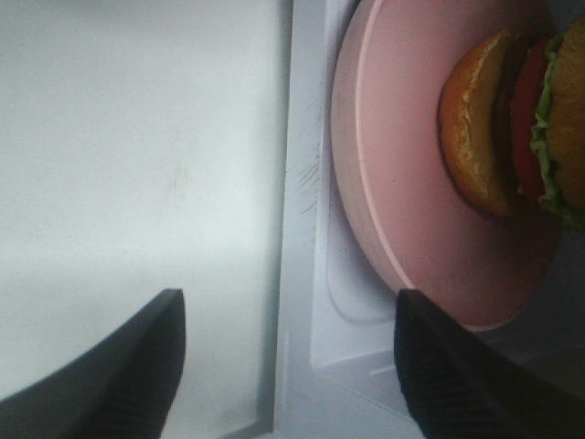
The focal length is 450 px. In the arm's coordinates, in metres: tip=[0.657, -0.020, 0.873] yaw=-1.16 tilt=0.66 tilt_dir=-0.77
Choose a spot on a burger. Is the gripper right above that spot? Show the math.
Burger: pixel (513, 104)
Going straight down, the gripper lands at: (136, 238)
Gap right in the picture ≈ 0.176 m
Gap up in the picture ≈ 0.067 m
Picture right, in the arm's axes = (cos(yaw), sin(yaw)) = (cos(-1.16), sin(-1.16)) = (0.399, -0.917)
Picture up, in the arm's axes = (-sin(yaw), cos(yaw)) = (0.917, 0.399)
Move = gap right × picture right + gap up × picture up = 0.176 × (0.399, -0.917) + 0.067 × (0.917, 0.399) = (0.132, -0.135) m
New position = tip + move = (0.657, -0.020) + (0.132, -0.135) = (0.789, -0.155) m
Distance to move = √(0.132² + (-0.135)²) = 0.189 m
Lined up (within 0.02 m)? 0.189 ≥ 0.02, so no
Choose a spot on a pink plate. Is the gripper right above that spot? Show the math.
Pink plate: pixel (478, 264)
Going straight down, the gripper lands at: (136, 238)
Gap right in the picture ≈ 0.189 m
Gap up in the picture ≈ -0.029 m
Picture right, in the arm's axes = (cos(yaw), sin(yaw)) = (cos(-1.16), sin(-1.16)) = (0.399, -0.917)
Picture up, in the arm's axes = (-sin(yaw), cos(yaw)) = (0.917, 0.399)
Move = gap right × picture right + gap up × picture up = 0.189 × (0.399, -0.917) + (-0.029) × (0.917, 0.399) = (0.049, -0.185) m
New position = tip + move = (0.657, -0.020) + (0.049, -0.185) = (0.706, -0.205) m
Distance to move = √(0.049² + (-0.185)²) = 0.191 m
Lined up (within 0.02 m)? 0.191 ≥ 0.02, so no
